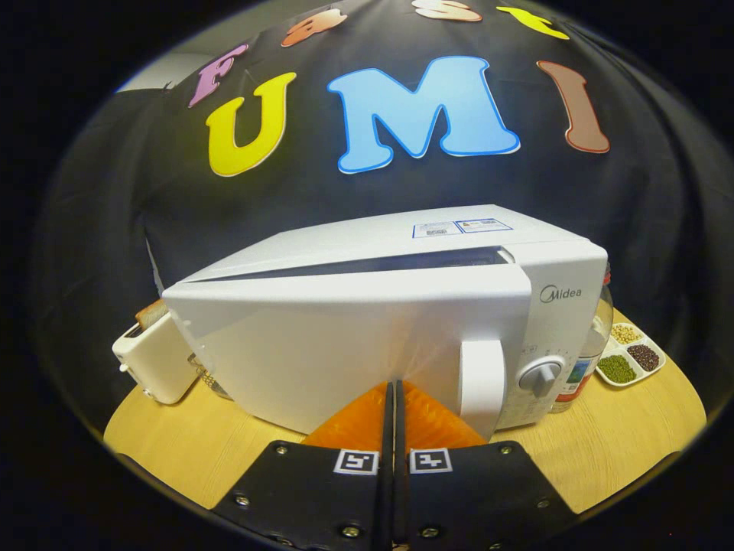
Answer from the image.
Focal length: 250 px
1. What's farther from the viewpoint: the spot at pixel 206,350 or the spot at pixel 261,329?
spot at pixel 206,350
2. Guess how far the spot at pixel 340,330 is from the lens. Report lengths in cm.
13.2
3. I'd like the distance from the camera to the spot at pixel 339,116. Report lengths in cm.
42.0
4. Depth to the spot at pixel 417,422, please. Report lengths in cm.
9.0
